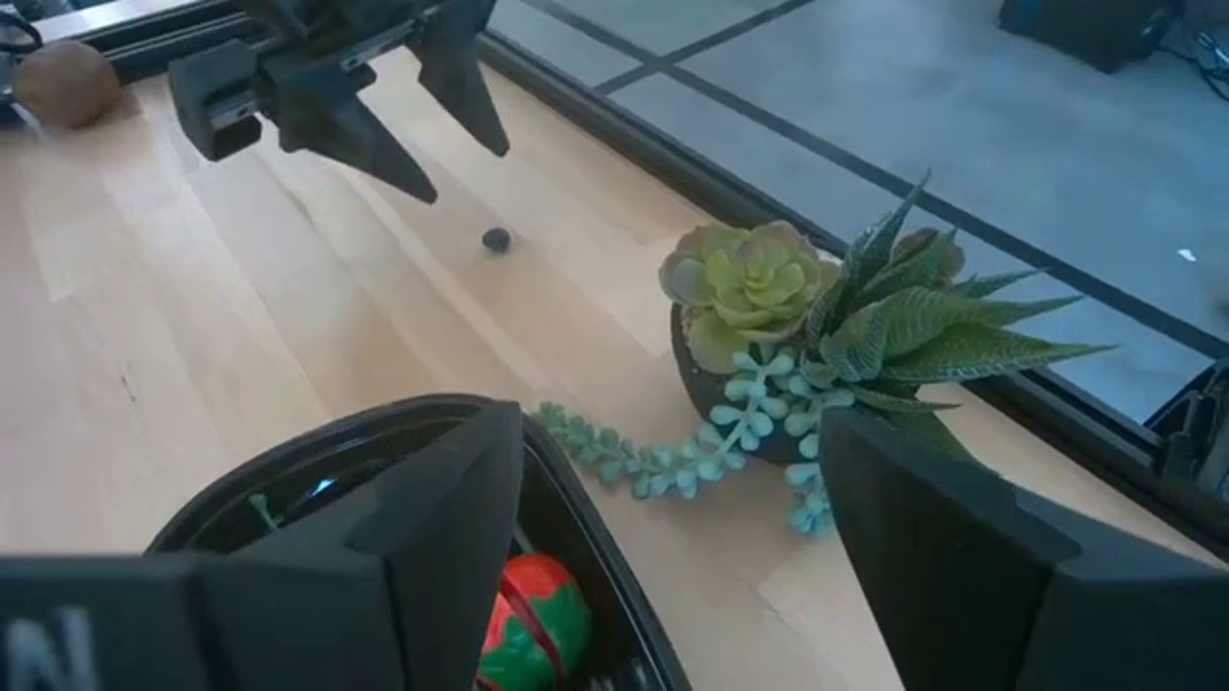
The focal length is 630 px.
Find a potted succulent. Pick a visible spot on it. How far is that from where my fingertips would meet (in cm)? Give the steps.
Where the fingertips would meet: pixel (673, 449), depth ≈ 10.9 cm
Potted succulent: pixel (813, 334), depth ≈ 21.8 cm
Ahead = object depth - fingertip depth = 21.8 - 10.9 = 10.9 cm
Right of the fingertips ≈ 5.9 cm
Down from the fingertips ≈ -2.1 cm
Total distance = √(ahead² + right² + down²) = √(10.9² + 5.9² + (-2.1)²) = 12.6 cm
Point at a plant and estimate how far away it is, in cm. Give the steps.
Position in the image: (740, 275)
Edge pixels: (685, 317), (810, 244)
Apparent size = √((810 - 685)² + (317 - 244)²) = 145 px
Real size ≈ 5.9 cm
Depth = focal length × real size / apparent size = 630 × 5.9 / 145 = 25.6 cm
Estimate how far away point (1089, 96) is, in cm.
194.3
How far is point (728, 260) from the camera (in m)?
0.246
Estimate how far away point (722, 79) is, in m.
2.095
